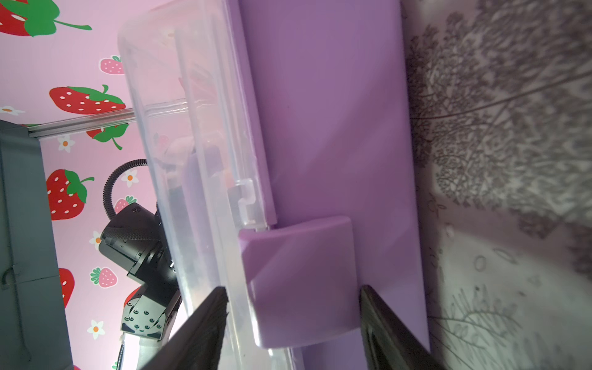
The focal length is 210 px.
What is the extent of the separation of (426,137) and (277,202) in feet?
0.251

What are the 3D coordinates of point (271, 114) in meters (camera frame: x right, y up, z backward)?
(-0.009, 0.026, -0.087)

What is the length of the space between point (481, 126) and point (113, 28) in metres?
0.618

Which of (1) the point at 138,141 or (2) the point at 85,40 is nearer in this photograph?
(2) the point at 85,40

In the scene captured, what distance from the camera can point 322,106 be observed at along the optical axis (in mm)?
89

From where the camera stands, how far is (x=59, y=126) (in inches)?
28.89

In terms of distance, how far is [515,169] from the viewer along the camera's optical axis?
0.202ft

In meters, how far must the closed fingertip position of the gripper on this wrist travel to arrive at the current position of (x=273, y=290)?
0.009

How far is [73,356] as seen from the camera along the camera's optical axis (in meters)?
0.725

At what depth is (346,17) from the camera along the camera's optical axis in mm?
86

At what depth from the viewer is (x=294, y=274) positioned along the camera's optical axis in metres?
0.091

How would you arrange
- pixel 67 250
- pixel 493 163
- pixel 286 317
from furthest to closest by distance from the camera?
pixel 67 250
pixel 286 317
pixel 493 163

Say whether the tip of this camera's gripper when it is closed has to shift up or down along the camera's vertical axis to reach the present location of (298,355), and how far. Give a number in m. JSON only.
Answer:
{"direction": "down", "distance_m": 0.029}

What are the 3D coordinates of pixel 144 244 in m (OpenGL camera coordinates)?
(-0.192, -0.079, -0.269)

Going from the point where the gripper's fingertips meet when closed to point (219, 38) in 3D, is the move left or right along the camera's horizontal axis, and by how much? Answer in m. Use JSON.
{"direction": "left", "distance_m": 0.027}

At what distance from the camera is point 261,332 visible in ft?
0.311

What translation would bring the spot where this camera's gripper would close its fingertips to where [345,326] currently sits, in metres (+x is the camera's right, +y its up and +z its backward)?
(0.025, -0.013, -0.002)

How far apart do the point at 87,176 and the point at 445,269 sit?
104.9 cm

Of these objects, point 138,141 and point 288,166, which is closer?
point 288,166

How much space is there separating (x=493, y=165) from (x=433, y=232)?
48 mm

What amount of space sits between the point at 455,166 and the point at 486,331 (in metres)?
0.062

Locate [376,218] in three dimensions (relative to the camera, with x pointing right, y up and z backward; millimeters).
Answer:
(41, -18, -101)

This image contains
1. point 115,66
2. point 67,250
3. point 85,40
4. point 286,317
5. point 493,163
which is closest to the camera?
point 493,163

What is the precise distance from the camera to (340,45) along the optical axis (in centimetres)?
8.6

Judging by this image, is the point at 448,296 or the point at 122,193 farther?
the point at 122,193

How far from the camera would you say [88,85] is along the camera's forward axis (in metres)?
0.579

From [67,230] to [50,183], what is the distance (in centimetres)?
17.2
